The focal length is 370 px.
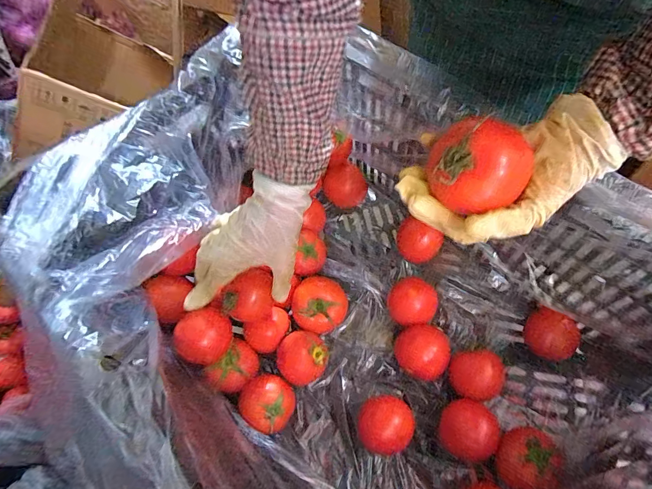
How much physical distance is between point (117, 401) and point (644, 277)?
1.476 ft

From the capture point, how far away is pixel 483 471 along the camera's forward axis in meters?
0.40

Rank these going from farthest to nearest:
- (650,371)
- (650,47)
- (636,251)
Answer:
(650,371), (636,251), (650,47)

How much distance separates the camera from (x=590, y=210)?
0.991ft

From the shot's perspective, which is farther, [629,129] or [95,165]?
[95,165]

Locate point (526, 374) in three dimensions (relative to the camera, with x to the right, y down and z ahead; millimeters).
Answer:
(253, 164, 441)

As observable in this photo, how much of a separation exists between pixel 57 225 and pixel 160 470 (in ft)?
0.77

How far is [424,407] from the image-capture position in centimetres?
44.1

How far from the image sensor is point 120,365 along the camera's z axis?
12.00 inches

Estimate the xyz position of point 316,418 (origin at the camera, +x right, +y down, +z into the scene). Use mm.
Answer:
(-9, 214, 455)

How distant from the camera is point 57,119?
17.32 inches

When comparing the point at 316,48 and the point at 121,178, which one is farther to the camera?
the point at 121,178

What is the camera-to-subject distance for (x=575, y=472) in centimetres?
33.7

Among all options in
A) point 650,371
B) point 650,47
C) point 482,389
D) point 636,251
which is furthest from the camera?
point 482,389

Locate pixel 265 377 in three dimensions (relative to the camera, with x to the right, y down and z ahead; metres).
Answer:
(-0.069, 0.157, 0.444)

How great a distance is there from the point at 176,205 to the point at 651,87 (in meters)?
0.43

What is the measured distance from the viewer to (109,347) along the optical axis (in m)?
0.32

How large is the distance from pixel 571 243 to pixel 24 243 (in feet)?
1.68

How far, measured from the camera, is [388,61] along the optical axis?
39.2cm

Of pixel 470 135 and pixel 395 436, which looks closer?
pixel 470 135

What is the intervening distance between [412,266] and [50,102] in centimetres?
46.9

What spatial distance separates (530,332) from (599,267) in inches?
5.32

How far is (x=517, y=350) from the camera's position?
0.45 metres
